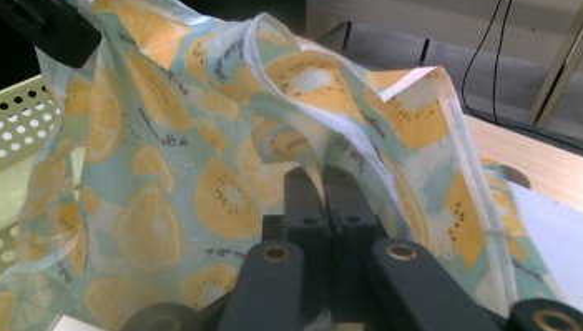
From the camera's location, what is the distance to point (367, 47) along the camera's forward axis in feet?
6.480

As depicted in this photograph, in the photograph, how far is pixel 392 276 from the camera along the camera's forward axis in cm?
6.3

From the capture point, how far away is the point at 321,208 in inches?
3.48

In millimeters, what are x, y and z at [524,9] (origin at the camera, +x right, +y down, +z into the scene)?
(777, -522, 1228)

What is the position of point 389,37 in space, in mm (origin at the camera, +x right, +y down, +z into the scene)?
(542, -709, 2028)

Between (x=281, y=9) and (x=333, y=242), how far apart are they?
1.445 metres

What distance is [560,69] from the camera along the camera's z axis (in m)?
1.267

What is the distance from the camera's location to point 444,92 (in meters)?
0.142

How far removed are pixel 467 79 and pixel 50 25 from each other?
165.7 cm

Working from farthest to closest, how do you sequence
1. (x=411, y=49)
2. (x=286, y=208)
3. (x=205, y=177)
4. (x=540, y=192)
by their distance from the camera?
(x=411, y=49) → (x=540, y=192) → (x=205, y=177) → (x=286, y=208)

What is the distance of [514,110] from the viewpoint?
1438 millimetres

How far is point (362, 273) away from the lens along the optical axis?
0.259ft

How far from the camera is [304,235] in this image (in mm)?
78

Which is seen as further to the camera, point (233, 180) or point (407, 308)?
point (233, 180)

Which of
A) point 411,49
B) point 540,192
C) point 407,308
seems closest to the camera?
point 407,308

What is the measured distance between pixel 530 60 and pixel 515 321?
1549mm

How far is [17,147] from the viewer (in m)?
0.415

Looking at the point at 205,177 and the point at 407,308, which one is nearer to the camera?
the point at 407,308

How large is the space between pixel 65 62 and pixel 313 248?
148mm

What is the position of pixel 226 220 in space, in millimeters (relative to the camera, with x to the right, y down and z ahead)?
(-30, 25, 166)

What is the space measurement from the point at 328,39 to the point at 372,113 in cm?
210.3

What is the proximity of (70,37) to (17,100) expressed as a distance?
1.095 feet

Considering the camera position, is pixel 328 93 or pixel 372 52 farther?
pixel 372 52
